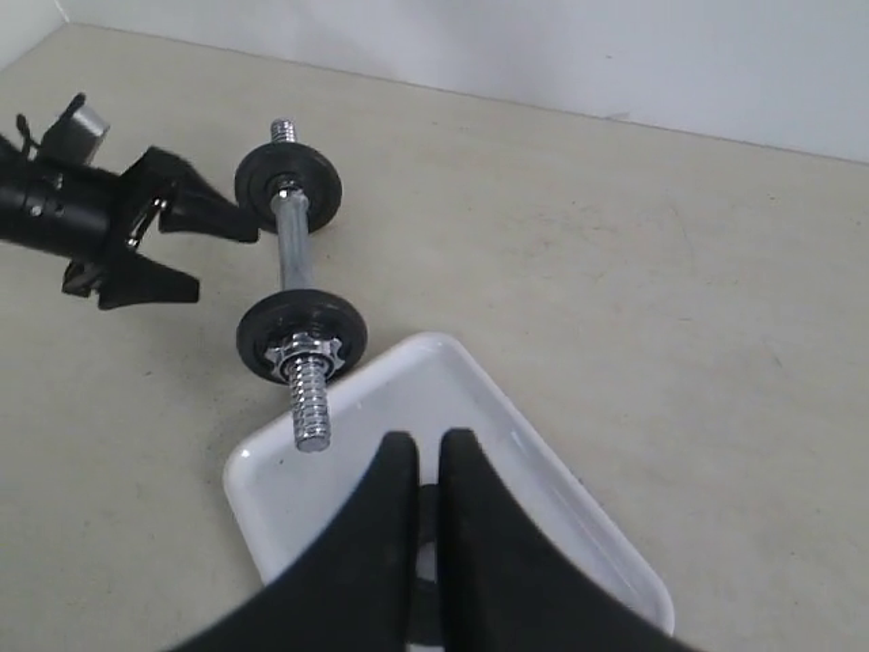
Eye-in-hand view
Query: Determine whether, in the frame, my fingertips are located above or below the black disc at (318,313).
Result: below
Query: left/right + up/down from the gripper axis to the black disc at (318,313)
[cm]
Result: left by 7.3 centimeters / down by 9.7 centimeters
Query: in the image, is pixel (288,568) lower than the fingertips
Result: yes
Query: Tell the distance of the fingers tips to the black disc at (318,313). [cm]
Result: 34.6 centimeters
